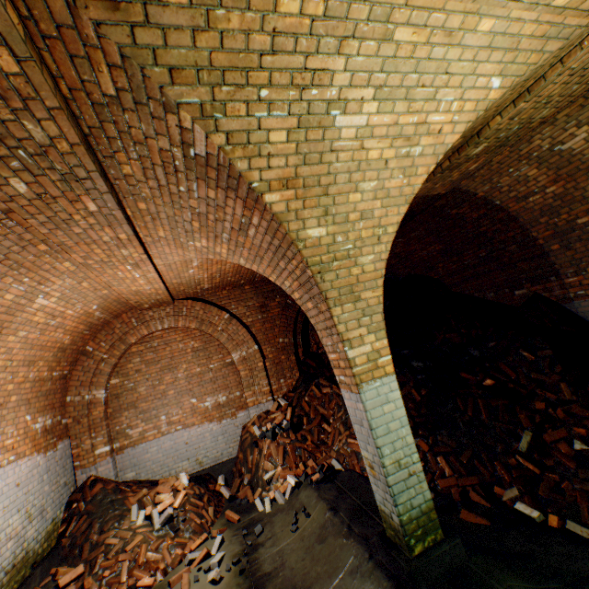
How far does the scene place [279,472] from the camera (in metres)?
6.03

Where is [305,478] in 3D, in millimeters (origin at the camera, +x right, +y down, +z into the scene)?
(198, 3439, 5516)

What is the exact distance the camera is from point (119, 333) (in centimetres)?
711

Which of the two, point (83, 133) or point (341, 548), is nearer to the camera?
point (83, 133)

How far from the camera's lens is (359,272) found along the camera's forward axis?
10.3ft

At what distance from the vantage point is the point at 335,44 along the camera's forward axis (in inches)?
76.6

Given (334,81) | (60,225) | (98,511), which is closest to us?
(334,81)

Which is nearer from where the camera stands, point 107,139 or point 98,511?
point 107,139

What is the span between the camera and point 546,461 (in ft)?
14.0

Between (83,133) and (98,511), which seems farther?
(98,511)

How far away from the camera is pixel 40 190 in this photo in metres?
2.46

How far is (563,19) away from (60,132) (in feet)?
12.8

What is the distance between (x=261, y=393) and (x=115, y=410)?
3531 mm

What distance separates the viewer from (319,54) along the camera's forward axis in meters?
1.96

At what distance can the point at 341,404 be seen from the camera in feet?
21.7

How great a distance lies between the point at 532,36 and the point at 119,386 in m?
9.05

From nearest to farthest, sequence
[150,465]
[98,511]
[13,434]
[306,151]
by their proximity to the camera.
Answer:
[306,151] < [13,434] < [98,511] < [150,465]

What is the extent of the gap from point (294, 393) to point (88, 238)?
5910 millimetres

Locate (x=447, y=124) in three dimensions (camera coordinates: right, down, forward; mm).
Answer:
(1444, -1600, 2775)

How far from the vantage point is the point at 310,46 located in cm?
191

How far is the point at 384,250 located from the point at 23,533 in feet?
22.1

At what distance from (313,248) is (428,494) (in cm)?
275

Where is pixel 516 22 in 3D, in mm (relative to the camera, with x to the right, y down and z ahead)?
(1689, -2067, 2238)
